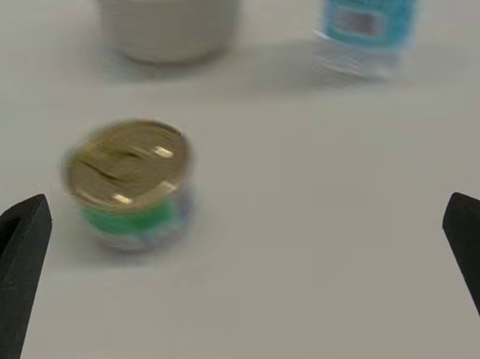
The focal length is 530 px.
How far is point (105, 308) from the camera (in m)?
0.27
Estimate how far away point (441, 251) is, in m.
0.27
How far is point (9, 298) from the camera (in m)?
0.09
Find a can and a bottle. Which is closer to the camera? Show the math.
Can: at (129, 182), depth ≈ 27.0 cm
Bottle: at (370, 11), depth ≈ 32.9 cm
Comparison: 27.0 < 32.9
Answer: can
